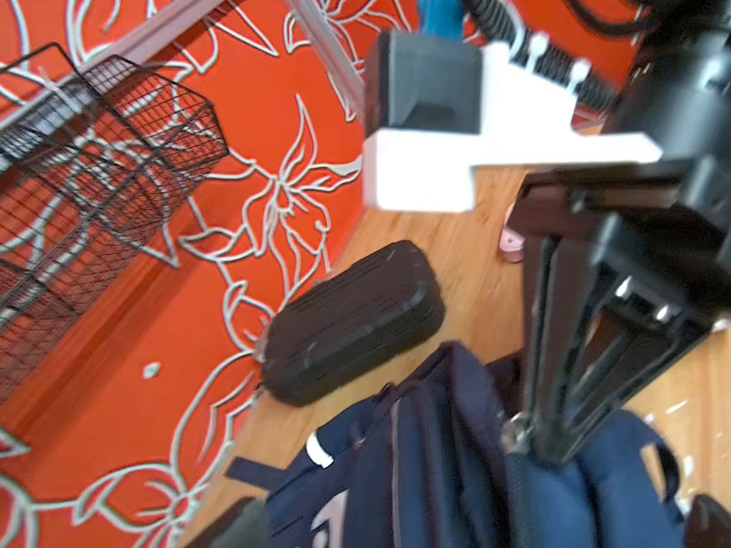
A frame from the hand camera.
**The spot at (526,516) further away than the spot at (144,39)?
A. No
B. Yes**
A

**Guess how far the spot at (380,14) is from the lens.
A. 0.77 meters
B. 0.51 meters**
A

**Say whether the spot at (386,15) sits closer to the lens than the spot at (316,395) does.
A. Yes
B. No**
B

